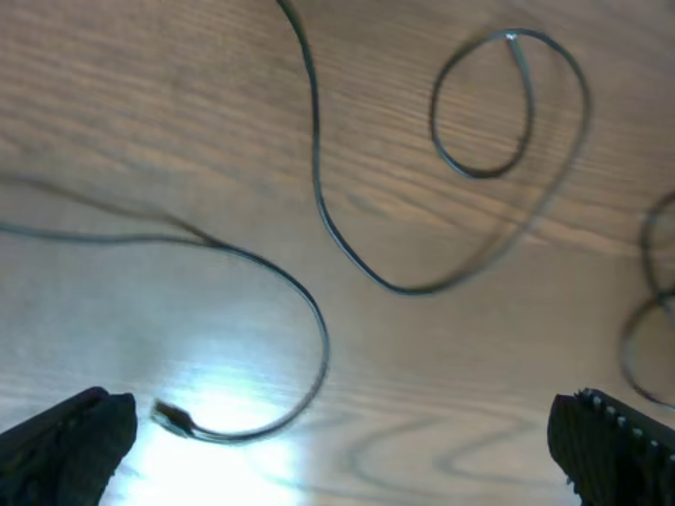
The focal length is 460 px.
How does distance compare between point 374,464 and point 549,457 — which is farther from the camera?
point 549,457

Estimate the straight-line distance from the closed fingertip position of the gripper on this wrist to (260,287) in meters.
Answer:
0.29

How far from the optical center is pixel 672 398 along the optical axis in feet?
1.64

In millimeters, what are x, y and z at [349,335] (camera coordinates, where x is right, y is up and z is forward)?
(10, -71, 397)

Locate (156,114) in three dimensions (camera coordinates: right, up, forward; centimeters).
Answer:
(-13.4, 10.3, 34.1)

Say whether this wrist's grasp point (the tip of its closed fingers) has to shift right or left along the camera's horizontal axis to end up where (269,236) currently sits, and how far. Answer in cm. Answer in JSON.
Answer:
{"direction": "left", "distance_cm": 5.6}

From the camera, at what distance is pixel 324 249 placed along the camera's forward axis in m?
0.38

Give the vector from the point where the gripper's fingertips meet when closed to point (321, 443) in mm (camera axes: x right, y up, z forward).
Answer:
(-15, -135, 308)

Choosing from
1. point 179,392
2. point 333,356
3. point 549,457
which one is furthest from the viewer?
point 549,457

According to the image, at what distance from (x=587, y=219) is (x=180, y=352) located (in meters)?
0.40

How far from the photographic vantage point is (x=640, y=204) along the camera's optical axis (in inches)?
18.03

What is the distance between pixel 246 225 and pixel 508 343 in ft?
0.89

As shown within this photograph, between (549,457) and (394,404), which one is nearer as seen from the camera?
(394,404)

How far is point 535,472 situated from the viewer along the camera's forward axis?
46.5cm

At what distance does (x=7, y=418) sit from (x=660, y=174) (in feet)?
2.05

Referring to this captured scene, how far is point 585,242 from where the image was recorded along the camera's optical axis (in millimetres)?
447

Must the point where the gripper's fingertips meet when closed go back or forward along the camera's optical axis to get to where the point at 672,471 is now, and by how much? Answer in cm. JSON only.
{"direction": "back", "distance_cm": 3.0}

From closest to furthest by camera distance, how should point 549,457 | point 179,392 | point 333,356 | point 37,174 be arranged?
1. point 37,174
2. point 179,392
3. point 333,356
4. point 549,457

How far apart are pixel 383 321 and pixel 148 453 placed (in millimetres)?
221

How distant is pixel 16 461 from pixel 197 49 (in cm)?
33.6

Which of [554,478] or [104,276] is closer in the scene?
[104,276]

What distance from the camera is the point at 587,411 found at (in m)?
0.09

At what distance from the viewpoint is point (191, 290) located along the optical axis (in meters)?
0.36

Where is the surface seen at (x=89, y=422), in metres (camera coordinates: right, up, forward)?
(-0.046, -0.032, 0.085)

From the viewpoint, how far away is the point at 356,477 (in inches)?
16.34

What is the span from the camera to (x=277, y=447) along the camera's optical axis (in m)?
0.39

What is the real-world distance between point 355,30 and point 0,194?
0.956 ft
